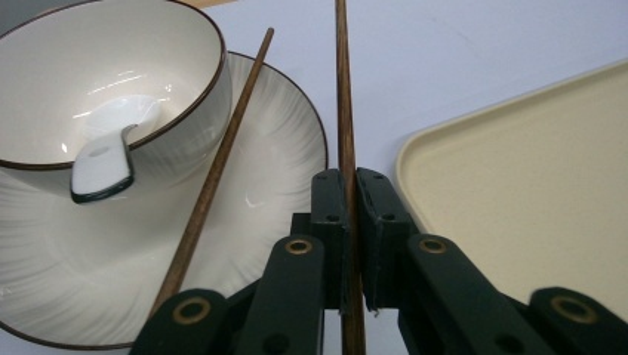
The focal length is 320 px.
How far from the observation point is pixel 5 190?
0.558 ft

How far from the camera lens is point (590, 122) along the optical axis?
0.22 metres

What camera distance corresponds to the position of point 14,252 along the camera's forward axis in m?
0.16

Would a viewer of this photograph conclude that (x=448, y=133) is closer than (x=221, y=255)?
No

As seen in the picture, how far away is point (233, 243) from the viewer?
0.555ft

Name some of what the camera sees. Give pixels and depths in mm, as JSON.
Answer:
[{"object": "plate", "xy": [274, 193], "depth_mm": 185}, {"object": "bowl", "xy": [111, 67], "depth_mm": 182}]

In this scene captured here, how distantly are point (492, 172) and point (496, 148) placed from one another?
20 millimetres

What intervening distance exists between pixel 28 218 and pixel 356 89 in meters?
0.21

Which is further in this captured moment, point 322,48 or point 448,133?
point 322,48

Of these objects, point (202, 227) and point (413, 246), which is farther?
point (202, 227)

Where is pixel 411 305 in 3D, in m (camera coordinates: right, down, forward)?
(0.020, 0.026, 0.066)

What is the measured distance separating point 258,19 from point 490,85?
20.2 cm

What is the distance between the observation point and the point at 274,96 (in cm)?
20.8

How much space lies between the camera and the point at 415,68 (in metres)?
0.25

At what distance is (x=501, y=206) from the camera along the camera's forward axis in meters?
0.19

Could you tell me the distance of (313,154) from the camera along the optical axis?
0.593 feet

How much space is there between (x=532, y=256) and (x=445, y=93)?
0.414 feet

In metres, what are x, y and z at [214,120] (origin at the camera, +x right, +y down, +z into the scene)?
(-0.047, -0.027, 0.149)
